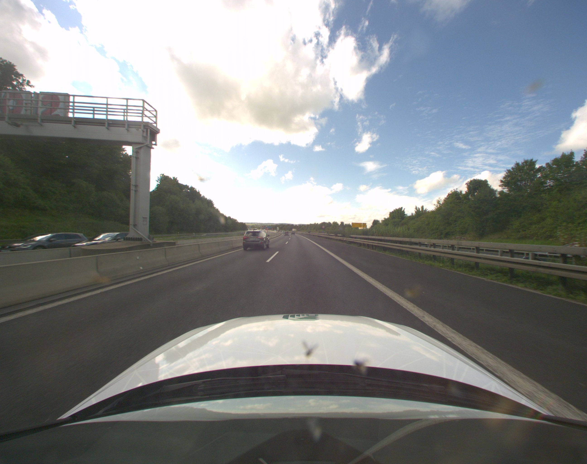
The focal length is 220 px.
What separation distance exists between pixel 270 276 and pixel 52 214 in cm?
5519

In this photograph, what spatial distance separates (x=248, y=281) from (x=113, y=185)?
72.3 metres

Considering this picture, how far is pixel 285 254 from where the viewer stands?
14.9 m

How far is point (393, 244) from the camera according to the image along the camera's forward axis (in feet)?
49.1

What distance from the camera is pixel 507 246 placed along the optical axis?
6.98m

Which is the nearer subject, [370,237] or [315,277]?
[315,277]

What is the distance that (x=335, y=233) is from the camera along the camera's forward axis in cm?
3720

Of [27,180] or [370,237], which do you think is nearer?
[370,237]

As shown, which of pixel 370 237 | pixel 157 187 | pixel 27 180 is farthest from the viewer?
pixel 157 187

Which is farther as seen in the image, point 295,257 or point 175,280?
point 295,257

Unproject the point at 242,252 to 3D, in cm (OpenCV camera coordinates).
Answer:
(-422, 166, 1687)

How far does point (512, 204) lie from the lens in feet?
114

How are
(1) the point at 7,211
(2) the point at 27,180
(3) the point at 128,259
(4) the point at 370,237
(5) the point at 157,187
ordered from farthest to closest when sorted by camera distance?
(5) the point at 157,187, (2) the point at 27,180, (1) the point at 7,211, (4) the point at 370,237, (3) the point at 128,259

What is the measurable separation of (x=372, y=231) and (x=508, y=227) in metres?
28.7

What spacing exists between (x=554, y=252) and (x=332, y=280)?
5755mm

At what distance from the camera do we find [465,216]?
43.8m

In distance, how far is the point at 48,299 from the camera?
533 centimetres

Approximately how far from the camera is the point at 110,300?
16.3ft

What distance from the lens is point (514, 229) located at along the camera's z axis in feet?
101

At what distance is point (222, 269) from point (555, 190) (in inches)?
1682

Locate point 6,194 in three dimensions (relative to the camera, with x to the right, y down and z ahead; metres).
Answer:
(-44.46, -5.44, 33.56)

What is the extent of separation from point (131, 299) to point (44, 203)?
5524 cm

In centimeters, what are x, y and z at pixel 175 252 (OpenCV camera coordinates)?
(-630, 109, 1129)
